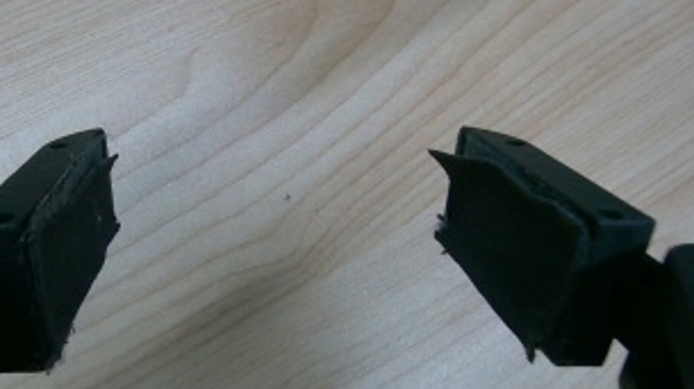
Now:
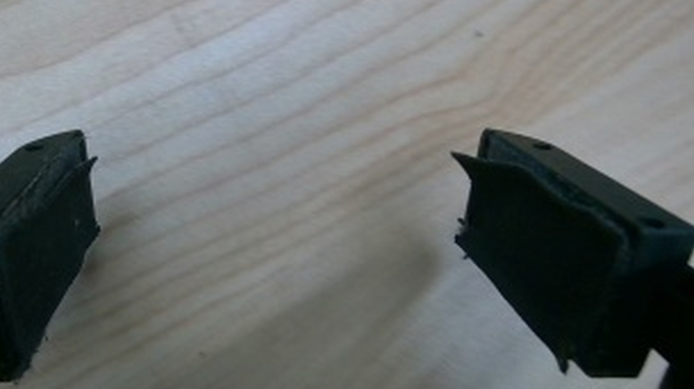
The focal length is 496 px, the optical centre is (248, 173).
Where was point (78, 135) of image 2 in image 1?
on the gripper
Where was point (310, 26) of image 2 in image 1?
[146, 195]
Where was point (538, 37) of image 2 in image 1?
[340, 195]
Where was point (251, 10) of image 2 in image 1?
hidden
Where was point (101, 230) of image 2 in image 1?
on the gripper
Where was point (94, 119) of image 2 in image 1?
out of view
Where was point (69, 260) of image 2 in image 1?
on the gripper
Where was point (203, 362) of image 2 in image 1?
out of view
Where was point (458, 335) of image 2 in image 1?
out of view
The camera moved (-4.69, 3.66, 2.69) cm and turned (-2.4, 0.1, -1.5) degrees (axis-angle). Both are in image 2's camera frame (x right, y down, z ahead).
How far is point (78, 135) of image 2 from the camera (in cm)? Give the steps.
Same point in image 1: it moves with the camera, so can't triangulate
Estimated depth ≈ 8.9 cm
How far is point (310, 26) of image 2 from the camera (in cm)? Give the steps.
Same point in image 1: (146, 195)
Lens distortion: small
Without the rotation = (146, 195) rotated by (2.4, -0.1, 1.5) degrees = (145, 172)
Shift in x = 145 − 310 = -165 px
Pixels from centre = 145 − 248 = -103 px
Depth = (focal length × move right − pixels from centre × move ahead) ÷ shift = (496 × (-4.69) − (-103) × 2.69) ÷ (-165) = (-2326.24 − (-277.07)) ÷ (-165) = -2049.17 ÷ (-165) = 12.4 cm
